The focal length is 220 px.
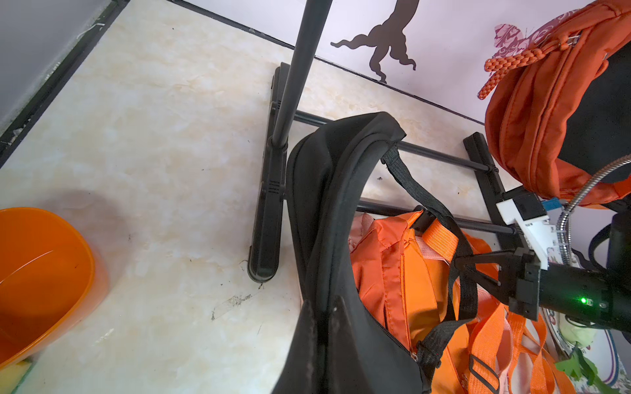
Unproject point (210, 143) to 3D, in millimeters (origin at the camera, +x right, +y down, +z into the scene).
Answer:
(-174, -70, 359)

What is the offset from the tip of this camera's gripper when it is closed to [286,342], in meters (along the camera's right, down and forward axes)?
(-0.040, 0.136, 0.190)

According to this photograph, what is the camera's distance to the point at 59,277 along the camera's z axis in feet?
0.754

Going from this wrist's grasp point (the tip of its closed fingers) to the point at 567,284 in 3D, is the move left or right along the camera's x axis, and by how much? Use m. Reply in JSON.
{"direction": "right", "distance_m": 0.300}

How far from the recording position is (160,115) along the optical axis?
348mm

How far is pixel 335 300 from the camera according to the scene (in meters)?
0.085

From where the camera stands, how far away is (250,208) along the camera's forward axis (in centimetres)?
33.9

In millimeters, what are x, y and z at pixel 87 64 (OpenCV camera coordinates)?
(-359, -182, 343)

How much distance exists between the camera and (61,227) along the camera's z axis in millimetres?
215

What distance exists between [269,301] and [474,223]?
0.435 metres

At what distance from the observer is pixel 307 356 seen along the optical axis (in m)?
0.064

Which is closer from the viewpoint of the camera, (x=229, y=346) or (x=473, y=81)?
(x=229, y=346)

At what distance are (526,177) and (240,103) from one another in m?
0.493

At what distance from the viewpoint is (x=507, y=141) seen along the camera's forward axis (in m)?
0.361

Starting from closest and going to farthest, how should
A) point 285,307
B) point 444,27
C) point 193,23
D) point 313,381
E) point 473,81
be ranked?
point 313,381, point 285,307, point 193,23, point 444,27, point 473,81

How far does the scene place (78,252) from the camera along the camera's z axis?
230 millimetres

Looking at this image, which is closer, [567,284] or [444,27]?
[567,284]

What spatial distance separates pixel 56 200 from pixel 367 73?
0.670 metres

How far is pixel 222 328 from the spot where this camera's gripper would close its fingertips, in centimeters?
23.5

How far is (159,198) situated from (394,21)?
606 millimetres

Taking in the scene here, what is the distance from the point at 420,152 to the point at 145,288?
55.3cm

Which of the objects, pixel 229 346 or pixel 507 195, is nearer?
pixel 229 346

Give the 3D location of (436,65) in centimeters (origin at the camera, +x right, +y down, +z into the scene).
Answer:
(33.6, -32.7, 62.3)

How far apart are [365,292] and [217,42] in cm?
51.6

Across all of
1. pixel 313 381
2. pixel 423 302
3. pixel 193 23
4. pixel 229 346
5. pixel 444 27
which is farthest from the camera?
pixel 444 27

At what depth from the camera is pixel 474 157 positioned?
608 millimetres

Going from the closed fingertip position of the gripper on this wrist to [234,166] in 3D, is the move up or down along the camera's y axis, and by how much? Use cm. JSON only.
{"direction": "up", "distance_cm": 8.5}
